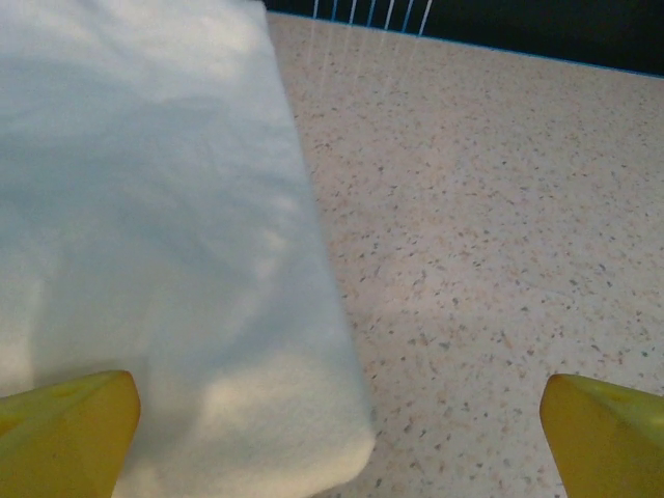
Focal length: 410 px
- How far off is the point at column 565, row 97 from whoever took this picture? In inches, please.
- Looks like 14.0in.
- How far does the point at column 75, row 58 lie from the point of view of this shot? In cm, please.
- Somewhere near 15.1cm.
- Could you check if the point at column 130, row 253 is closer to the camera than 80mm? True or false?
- False.
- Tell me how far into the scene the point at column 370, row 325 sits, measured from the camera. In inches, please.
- Roughly 7.0in from the viewpoint.
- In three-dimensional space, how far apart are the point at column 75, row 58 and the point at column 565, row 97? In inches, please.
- My estimate is 14.6in.
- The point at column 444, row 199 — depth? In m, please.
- Approximately 0.239m.
